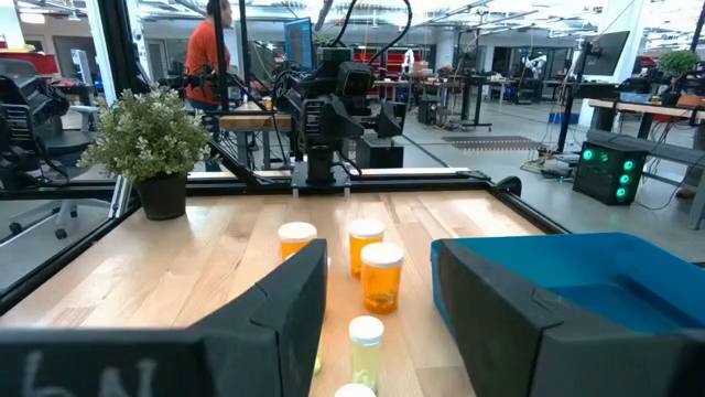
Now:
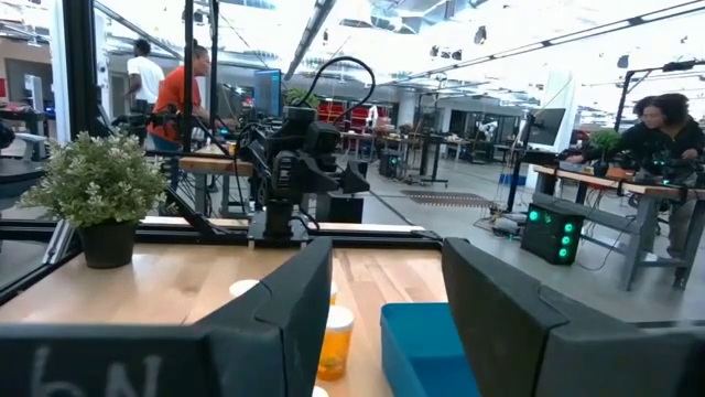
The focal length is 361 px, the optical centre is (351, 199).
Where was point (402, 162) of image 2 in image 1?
[442, 108]
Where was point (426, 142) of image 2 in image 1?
[467, 84]
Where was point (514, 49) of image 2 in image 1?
out of view
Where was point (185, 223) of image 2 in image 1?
[231, 175]
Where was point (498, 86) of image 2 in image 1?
[548, 14]
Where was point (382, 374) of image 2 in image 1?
[435, 308]
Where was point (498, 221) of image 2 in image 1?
[547, 162]
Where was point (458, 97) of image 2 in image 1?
[502, 32]
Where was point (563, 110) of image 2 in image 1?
[626, 34]
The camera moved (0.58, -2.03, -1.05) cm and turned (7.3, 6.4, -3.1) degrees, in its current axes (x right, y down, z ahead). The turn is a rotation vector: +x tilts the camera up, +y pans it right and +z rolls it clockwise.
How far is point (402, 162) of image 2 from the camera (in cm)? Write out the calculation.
Same point in image 1: (442, 108)
Lens distortion: small
Corrected for the turn = (442, 108) rotated by (-7.3, -6.4, 3.1) degrees = (402, 161)
Disparity in y = 161 - 162 = -1 px, too small to triangulate
Estimated depth: about 504.7 cm
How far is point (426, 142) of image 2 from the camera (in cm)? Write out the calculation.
Same point in image 1: (467, 84)
Lens distortion: small
Corrected for the turn = (467, 84) rotated by (-7.3, -6.4, 3.1) degrees = (426, 140)
Disparity in y = 140 - 142 = -2 px, too small to triangulate
Estimated depth: about 494.9 cm
